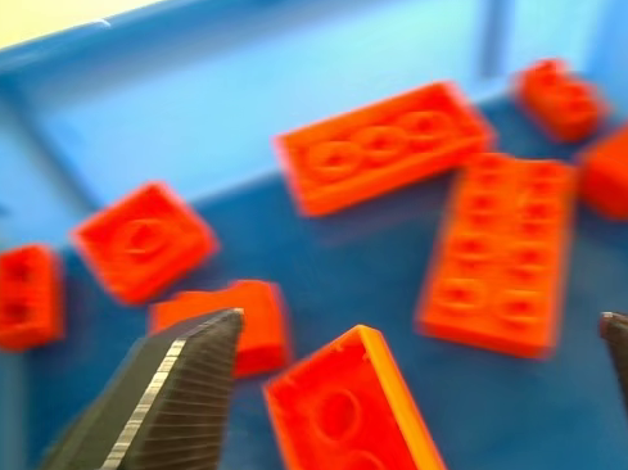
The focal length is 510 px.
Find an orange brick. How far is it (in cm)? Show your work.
Location: (492, 295)
Edge pixels: (439, 236), (565, 265)
Size in pixels = sqrt((565 - 439)**2 + (265 - 236)**2) = 129 px
Physical size ~ 3.7 cm
Depth = focal length * physical size / size in pixels = 510 * 3.7 / 129 = 14.6 cm
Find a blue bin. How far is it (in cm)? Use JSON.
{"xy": [46, 149], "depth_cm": 14.5}
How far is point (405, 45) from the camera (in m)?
0.164
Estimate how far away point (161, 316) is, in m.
0.137
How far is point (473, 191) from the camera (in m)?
0.155
